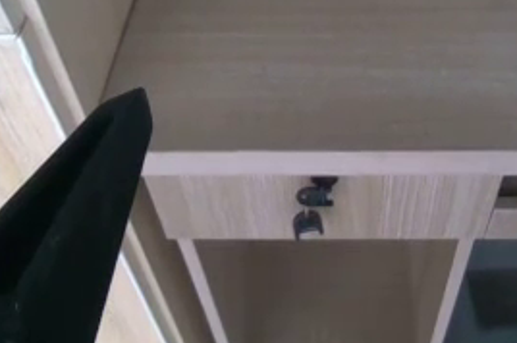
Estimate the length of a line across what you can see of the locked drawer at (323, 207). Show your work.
True size: about 28.5 cm
Opposite edges: (157, 207), (490, 207)
Size in pixels = 490 - 157 = 333 px
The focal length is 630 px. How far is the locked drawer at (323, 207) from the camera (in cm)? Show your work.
Distance from the camera = focal length * true size / size in pixels = 630 * 28.5 / 333 = 53.9 cm
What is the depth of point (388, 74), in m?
0.513
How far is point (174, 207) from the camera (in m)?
0.533
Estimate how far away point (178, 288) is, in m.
0.705
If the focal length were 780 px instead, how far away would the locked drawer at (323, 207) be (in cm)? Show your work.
Distance from the camera = focal length * true size / size in pixels = 780 * 28.5 / 333 = 66.8 cm
